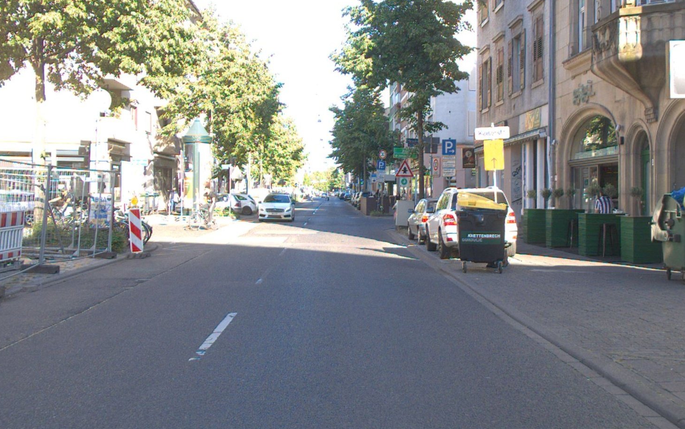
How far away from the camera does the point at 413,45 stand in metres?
28.4

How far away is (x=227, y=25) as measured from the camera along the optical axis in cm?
4563

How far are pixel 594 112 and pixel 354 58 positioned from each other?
33.9 ft

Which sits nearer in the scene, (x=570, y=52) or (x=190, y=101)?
(x=570, y=52)

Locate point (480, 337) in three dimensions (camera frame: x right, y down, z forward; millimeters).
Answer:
(1548, 1313, 8542)

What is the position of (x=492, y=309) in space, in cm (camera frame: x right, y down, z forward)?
(212, 127, 1071)

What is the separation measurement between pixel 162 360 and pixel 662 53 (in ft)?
41.6

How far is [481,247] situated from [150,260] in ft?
26.4

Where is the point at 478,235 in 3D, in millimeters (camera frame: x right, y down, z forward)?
(2754, 397, 15331)

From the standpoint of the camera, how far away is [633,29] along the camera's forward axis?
1589cm

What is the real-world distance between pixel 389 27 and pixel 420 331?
20458 mm

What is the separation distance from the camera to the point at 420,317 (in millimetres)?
9761

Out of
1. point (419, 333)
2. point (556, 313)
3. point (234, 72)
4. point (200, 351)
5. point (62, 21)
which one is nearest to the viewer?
point (200, 351)

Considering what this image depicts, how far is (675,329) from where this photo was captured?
8777 millimetres

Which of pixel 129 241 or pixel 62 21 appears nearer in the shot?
pixel 62 21

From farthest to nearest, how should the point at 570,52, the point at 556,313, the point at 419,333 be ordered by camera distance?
1. the point at 570,52
2. the point at 556,313
3. the point at 419,333

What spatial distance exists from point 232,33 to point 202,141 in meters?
7.45

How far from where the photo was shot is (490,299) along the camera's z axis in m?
11.7

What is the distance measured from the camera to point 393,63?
28.1m

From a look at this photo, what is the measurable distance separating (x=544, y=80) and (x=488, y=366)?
767 inches

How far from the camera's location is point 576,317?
9711mm

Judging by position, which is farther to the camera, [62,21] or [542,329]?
[62,21]

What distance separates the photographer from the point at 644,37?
15383mm
